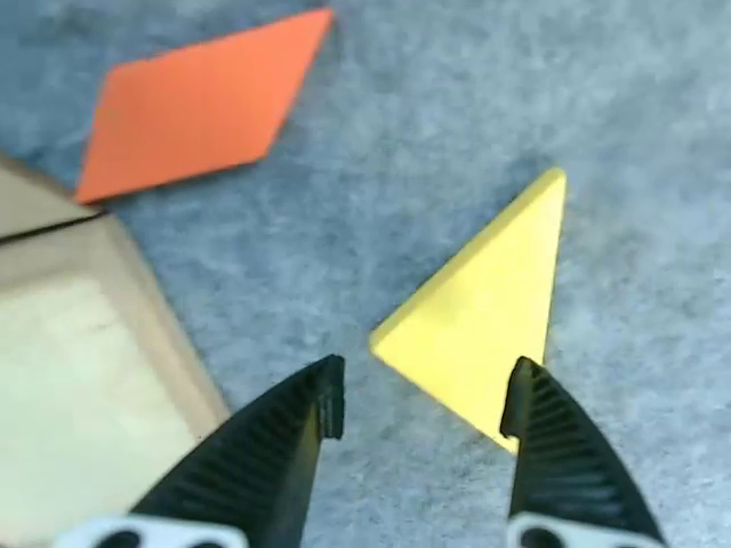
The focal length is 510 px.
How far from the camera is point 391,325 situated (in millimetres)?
144

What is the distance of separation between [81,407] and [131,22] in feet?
0.38

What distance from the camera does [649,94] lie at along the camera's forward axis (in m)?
0.12

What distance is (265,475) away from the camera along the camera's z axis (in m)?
0.09

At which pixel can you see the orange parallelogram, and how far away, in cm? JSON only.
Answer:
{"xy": [199, 104], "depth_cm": 11.3}

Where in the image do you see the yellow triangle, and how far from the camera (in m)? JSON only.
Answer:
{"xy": [491, 301], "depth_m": 0.138}

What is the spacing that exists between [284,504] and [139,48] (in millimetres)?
100

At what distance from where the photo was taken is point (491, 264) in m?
0.13

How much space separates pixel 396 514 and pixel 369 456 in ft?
0.10

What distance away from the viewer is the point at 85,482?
0.583 ft

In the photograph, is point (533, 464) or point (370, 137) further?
point (370, 137)

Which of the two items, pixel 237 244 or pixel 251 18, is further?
pixel 237 244

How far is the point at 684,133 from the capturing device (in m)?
0.12

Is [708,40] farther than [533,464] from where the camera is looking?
Yes

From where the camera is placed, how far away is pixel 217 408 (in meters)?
0.16

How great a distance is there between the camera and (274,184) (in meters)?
0.13

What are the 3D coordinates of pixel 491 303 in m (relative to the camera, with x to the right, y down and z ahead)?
(0.030, 0.008, 0.138)

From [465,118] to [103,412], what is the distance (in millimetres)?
140

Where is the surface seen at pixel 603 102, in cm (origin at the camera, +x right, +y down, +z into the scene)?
(5.2, -4.0, 12.0)
